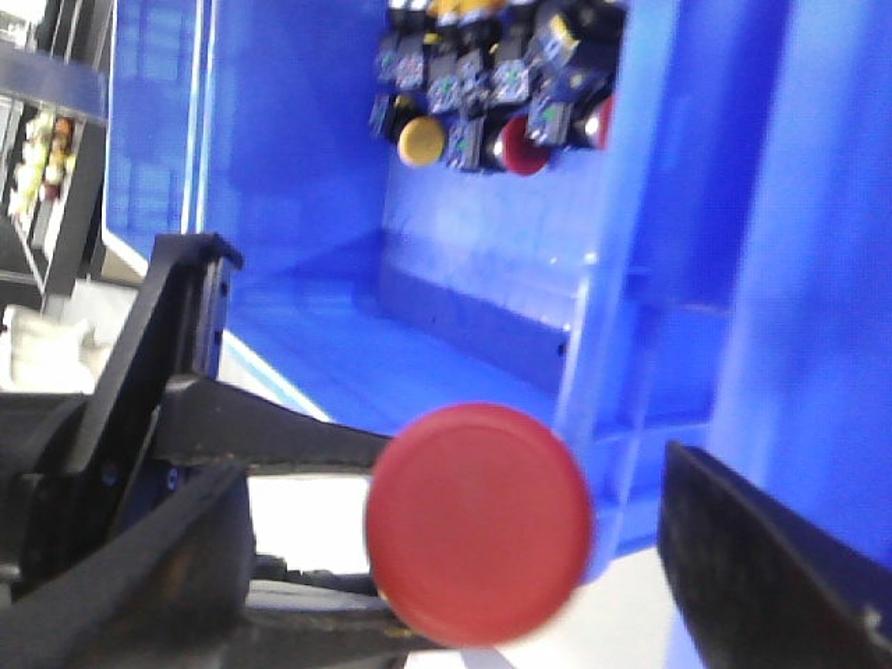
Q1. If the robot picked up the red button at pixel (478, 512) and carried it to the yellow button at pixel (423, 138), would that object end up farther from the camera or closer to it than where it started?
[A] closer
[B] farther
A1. B

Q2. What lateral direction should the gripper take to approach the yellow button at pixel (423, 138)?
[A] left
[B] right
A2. A

